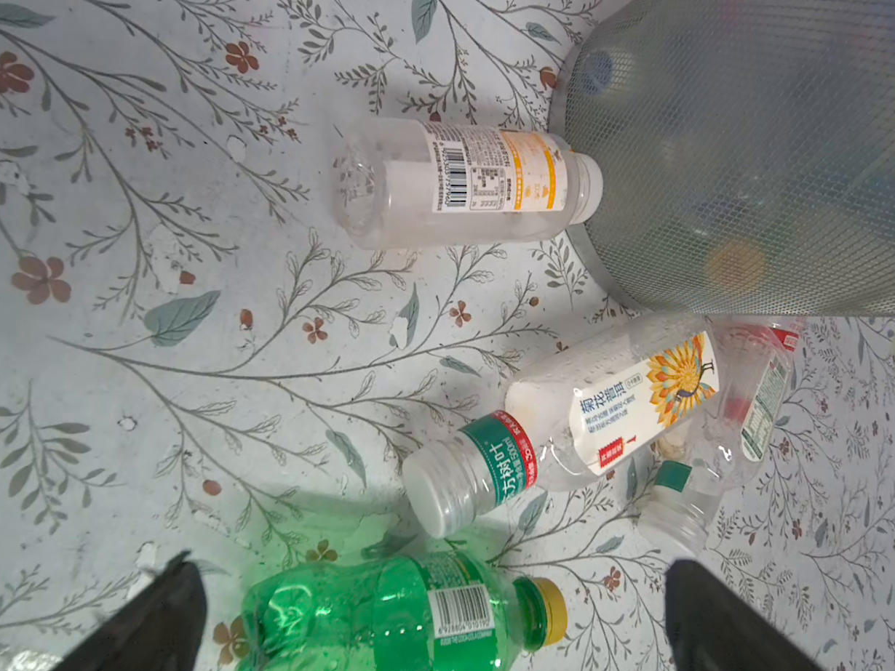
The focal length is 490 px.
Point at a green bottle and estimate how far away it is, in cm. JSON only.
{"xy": [388, 640], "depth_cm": 19.6}
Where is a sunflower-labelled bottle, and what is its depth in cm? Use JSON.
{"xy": [615, 407], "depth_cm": 25.8}
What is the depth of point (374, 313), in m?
0.260
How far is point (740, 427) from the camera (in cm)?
32.6
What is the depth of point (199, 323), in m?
0.218
